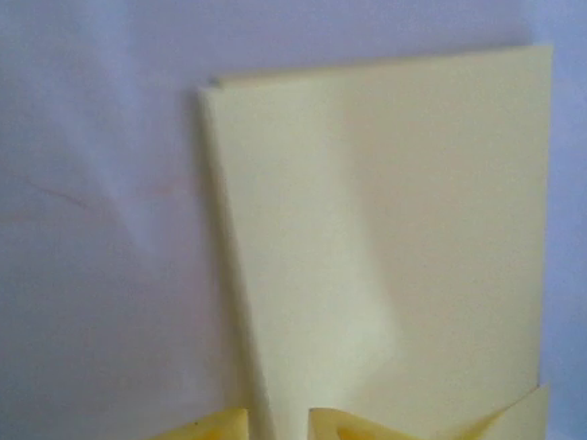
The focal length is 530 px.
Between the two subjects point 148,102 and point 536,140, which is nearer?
point 148,102

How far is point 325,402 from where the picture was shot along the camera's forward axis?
0.11 metres

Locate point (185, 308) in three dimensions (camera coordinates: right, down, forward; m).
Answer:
(-0.018, 0.015, 0.086)

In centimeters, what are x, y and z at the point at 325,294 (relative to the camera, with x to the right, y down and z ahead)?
(0.6, 1.5, 10.5)

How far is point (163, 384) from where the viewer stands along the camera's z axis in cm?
8.6

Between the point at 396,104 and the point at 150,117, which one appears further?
the point at 396,104

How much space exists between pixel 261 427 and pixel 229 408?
0.60 inches

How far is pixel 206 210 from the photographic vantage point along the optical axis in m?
0.09

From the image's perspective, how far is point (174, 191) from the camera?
82 mm

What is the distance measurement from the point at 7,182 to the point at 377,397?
0.09 meters

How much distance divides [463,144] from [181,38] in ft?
0.24

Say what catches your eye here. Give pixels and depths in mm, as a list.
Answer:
- yellow paper sheet [389, 225]: 114 mm

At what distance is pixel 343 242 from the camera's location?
10.6 centimetres

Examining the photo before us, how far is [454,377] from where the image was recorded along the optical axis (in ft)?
0.45

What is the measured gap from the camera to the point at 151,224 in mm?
81

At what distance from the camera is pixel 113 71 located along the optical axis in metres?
0.07

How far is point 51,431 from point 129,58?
5.6 centimetres

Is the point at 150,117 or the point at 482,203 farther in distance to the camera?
the point at 482,203
